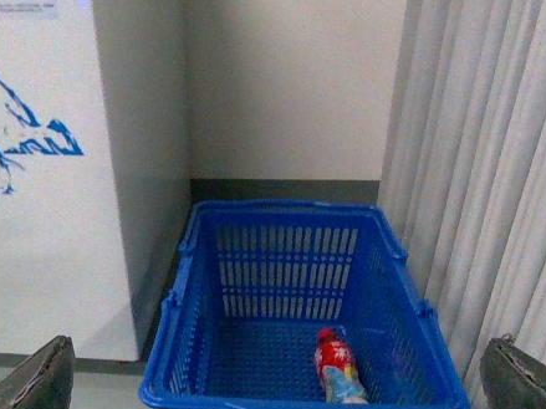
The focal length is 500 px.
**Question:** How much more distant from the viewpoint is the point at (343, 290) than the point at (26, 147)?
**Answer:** Around 32.4 centimeters, I think.

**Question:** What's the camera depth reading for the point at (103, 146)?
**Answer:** I'd say 59.0 centimeters.

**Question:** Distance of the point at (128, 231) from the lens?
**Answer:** It's roughly 67.3 centimeters from the lens.

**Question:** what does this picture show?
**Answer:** it shows a blue slotted basket holding a single red and pale packaged item, seen between two dark gripper tips.

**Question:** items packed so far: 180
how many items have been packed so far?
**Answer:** 180 items have been packed so far.

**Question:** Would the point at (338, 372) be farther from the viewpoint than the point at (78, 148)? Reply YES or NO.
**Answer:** YES

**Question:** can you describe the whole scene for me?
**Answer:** a blue plastic basket with slotted sides sits in the middle, with one red and pale packaged item lying inside it. there's a white panel with a blue design on the left and a light grey ribbed surface on the right, with a plain pale wall behind. dark gripper tips poke in at the bottom left and right corners.

